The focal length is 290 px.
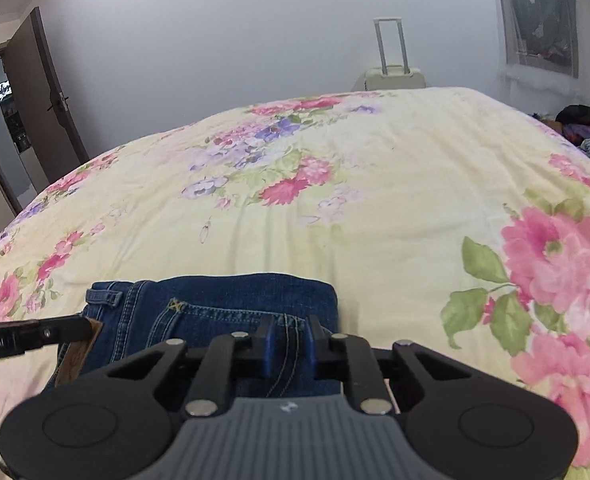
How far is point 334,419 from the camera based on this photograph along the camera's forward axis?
52 millimetres

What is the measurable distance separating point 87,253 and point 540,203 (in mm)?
636

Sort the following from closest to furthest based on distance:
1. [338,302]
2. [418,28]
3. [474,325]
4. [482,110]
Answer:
[474,325] < [338,302] < [482,110] < [418,28]

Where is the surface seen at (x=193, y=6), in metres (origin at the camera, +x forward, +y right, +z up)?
(1.445, -0.663, 1.568)

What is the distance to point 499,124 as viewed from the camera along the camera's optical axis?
45.5 centimetres

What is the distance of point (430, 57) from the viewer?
1535 mm

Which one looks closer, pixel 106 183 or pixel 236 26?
pixel 106 183

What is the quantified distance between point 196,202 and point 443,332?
0.37 m

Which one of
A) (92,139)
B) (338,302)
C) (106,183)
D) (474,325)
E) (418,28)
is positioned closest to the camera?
(474,325)

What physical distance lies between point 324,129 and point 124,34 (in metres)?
2.10

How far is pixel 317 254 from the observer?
28.0cm

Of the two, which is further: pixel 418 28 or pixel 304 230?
pixel 418 28

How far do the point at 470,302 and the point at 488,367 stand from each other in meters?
0.06

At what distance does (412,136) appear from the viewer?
453 millimetres

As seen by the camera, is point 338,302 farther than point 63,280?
No

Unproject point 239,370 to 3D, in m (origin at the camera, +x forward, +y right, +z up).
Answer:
(0.087, -0.018, -0.041)

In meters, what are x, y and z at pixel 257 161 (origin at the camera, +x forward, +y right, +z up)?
(0.495, -0.063, 0.134)

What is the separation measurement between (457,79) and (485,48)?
0.36m

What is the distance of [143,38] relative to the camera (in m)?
1.57

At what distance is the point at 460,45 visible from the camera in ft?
4.72

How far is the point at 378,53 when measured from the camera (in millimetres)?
1563

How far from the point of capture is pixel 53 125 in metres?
1.75

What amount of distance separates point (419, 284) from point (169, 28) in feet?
7.27
